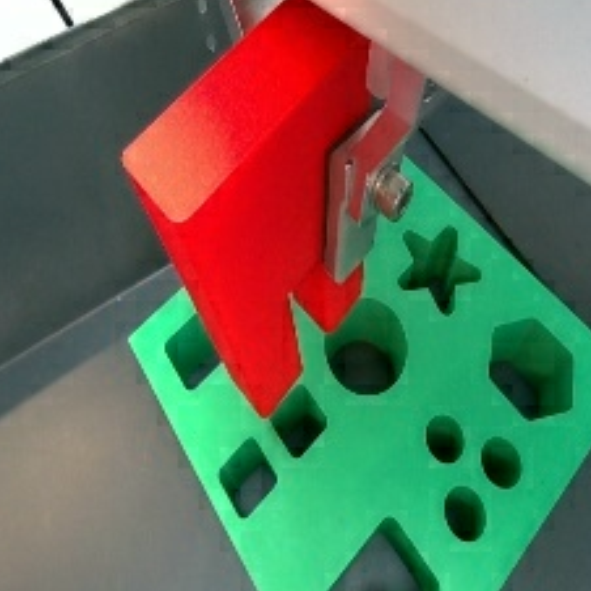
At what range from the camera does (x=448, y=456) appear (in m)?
0.258

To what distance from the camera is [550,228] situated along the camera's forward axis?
1.047 feet

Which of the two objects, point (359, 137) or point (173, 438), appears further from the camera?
point (173, 438)

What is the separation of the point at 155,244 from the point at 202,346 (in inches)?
3.46

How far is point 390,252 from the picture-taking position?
0.290 meters

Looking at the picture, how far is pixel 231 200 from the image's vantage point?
104 millimetres

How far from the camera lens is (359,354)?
30.9 cm

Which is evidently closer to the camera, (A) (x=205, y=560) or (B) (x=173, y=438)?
(A) (x=205, y=560)

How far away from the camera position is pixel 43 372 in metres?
0.326

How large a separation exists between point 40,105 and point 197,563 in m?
0.249

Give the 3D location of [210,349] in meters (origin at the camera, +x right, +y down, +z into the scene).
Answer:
(-0.065, 0.031, 0.313)

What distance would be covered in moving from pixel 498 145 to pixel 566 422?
19.1cm

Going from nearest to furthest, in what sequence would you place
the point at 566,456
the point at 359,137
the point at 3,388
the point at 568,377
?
1. the point at 359,137
2. the point at 566,456
3. the point at 568,377
4. the point at 3,388

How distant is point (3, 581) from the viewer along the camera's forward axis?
0.878ft

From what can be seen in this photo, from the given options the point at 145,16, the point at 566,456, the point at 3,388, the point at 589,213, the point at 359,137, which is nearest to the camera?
the point at 359,137

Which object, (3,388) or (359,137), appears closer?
(359,137)

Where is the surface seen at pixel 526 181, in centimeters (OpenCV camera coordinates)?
(19.0, -7.0, 33.2)

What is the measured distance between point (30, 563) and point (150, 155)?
0.272m

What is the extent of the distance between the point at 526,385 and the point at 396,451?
12.6 centimetres

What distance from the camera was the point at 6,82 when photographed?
0.255 metres

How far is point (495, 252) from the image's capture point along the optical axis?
0.931 ft

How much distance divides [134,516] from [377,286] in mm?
205

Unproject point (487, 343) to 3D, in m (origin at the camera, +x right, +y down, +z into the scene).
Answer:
(0.122, 0.023, 0.258)
